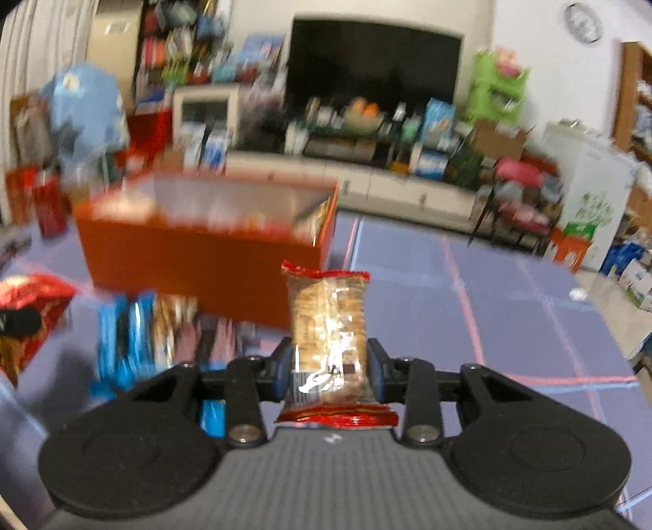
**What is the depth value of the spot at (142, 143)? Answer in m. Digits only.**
1.545

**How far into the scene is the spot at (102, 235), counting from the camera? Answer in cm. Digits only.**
24.4

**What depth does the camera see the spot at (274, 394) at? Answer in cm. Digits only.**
9.0

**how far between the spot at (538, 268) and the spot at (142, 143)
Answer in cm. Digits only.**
210.9

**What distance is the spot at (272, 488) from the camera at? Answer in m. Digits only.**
0.044

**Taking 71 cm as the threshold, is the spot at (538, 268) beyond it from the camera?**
no

